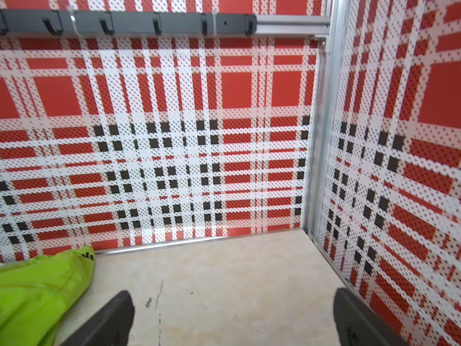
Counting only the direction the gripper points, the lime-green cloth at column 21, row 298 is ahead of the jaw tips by 0.157 meters.
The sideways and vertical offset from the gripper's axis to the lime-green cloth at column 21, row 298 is 0.320 meters to the left and 0.206 meters down.
